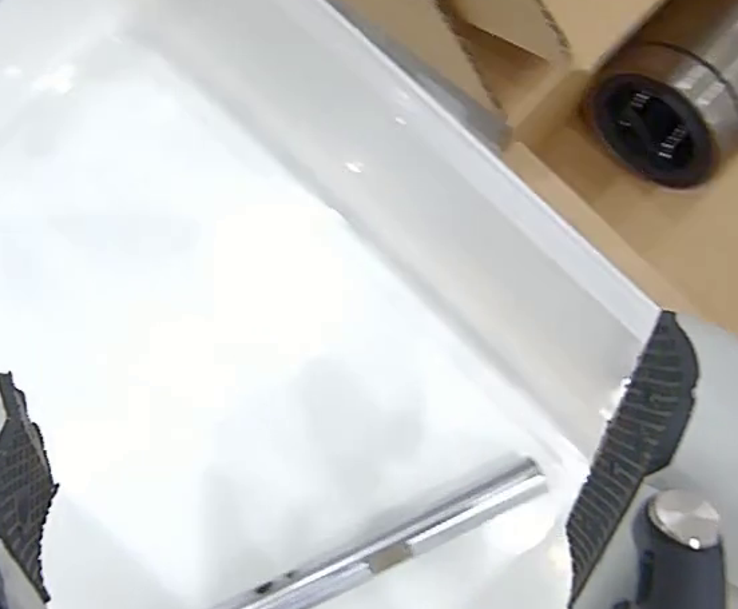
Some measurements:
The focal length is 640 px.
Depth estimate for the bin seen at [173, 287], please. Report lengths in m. 0.231 metres
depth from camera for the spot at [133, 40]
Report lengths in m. 0.241 metres
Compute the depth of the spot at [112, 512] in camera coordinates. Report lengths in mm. 222 millimetres
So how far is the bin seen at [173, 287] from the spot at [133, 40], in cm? 9.5 centimetres
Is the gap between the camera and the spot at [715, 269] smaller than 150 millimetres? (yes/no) no
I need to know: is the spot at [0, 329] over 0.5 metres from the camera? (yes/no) no
